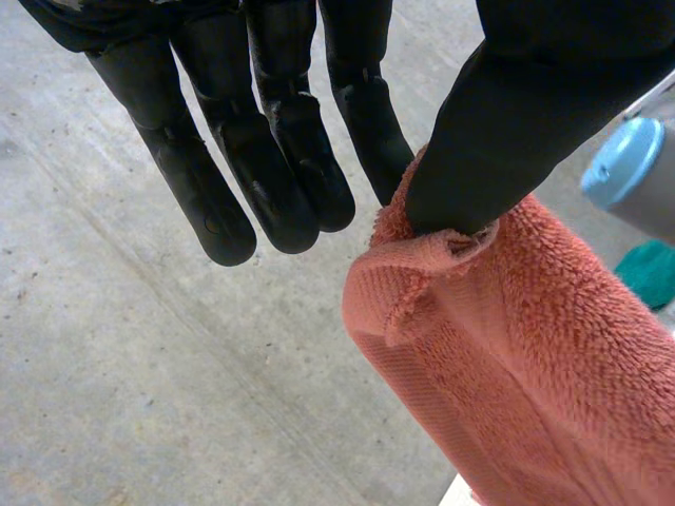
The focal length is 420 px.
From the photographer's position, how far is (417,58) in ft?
4.24

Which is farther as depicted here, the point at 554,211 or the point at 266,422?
the point at 554,211

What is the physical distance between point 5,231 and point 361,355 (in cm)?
68.3

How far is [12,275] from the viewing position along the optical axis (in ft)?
2.28

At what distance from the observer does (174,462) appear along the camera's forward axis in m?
0.66

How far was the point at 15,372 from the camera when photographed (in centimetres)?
64.0

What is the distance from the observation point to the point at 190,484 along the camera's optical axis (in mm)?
648

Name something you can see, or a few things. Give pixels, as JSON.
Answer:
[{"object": "towel", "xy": [528, 359]}]

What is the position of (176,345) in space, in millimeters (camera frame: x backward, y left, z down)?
(-730, 286, 157)

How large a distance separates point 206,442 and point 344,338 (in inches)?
12.21

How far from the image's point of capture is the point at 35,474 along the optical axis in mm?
597

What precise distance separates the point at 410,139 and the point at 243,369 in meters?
0.75

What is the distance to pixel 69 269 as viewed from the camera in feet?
2.39

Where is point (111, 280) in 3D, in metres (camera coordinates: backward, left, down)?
(-0.741, 0.409, 0.044)

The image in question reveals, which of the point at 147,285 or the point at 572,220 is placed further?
the point at 572,220

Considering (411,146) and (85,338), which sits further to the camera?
(411,146)

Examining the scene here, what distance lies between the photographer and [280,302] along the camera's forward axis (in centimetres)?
82.4

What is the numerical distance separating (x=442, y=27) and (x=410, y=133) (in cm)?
53.5
